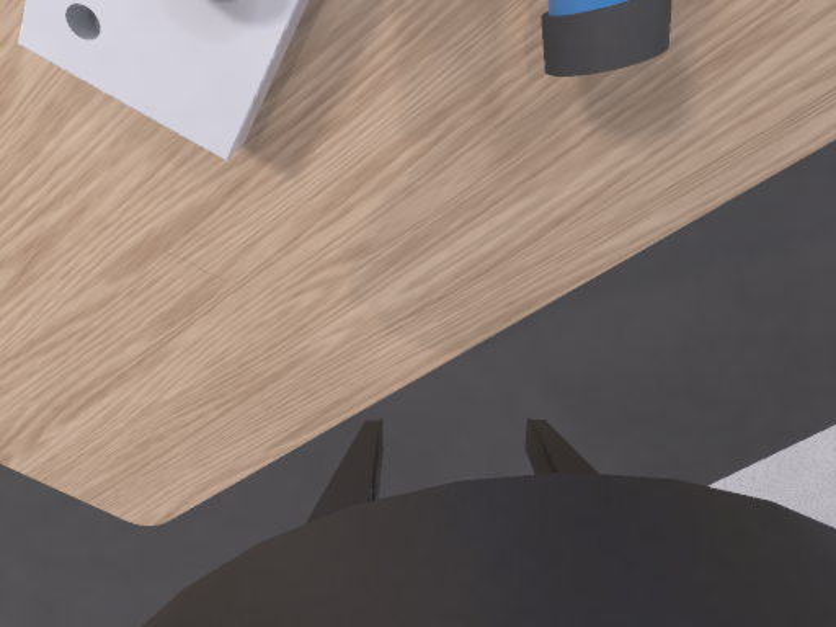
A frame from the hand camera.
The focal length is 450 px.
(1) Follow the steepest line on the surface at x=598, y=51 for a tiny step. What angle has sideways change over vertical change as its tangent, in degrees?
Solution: 63
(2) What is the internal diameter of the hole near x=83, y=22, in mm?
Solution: 8
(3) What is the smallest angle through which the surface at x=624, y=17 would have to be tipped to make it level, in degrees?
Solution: 6
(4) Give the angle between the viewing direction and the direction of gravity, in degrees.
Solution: 36
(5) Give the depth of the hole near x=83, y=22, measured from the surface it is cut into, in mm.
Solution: 12
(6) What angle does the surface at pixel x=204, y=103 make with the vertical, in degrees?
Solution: 90
